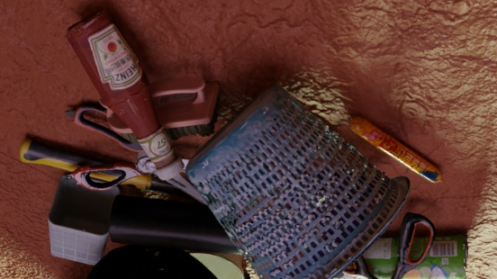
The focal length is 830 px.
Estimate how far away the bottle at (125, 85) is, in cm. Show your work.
Edge pixels: (85, 18), (173, 177)
Physical span parallel to the image plane: about 21.0 cm
Span in the image = sqrt((173 - 85)^2 + (177 - 18)^2) = 182 px
Distance = focal length * physical span / span in the image = 830 * 21.0 / 182 = 95.8 cm
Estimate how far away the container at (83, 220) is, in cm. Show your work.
Edge pixels: (74, 179), (54, 255)
Physical span parallel to the image plane: about 11.7 cm
Span in the image = sqrt((74 - 54)^2 + (255 - 179)^2) = 79 px
Distance = focal length * physical span / span in the image = 830 * 11.7 / 79 = 122.9 cm
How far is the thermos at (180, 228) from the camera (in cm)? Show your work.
Edge pixels: (108, 233), (236, 247)
Physical span parallel to the image plane: about 17.6 cm
Span in the image = sqrt((236 - 108)^2 + (247 - 233)^2) = 129 px
Distance = focal length * physical span / span in the image = 830 * 17.6 / 129 = 113.2 cm
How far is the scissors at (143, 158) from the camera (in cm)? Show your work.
Edge pixels: (71, 108), (203, 201)
Physical span parallel to the image plane: about 21.4 cm
Span in the image = sqrt((203 - 71)^2 + (201 - 108)^2) = 161 px
Distance = focal length * physical span / span in the image = 830 * 21.4 / 161 = 110.3 cm
